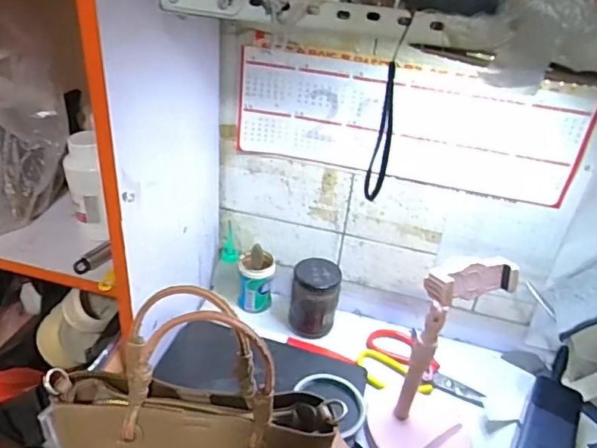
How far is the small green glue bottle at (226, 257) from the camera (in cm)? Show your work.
Edge pixels: (231, 221), (223, 297)
Real size ~ 11.7 cm
Apparent size = sqrt((231 - 223)**2 + (297 - 221)**2) = 76 px
Focal length ~ 500 px
Depth = focal length * real size / apparent size = 500 * 11.7 / 76 = 77.0 cm
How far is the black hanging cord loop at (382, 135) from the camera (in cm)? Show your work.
Edge pixels: (395, 62), (367, 200)
Real size ~ 12.0 cm
Apparent size = sqrt((395 - 367)**2 + (200 - 62)**2) = 141 px
Depth = focal length * real size / apparent size = 500 * 12.0 / 141 = 42.6 cm
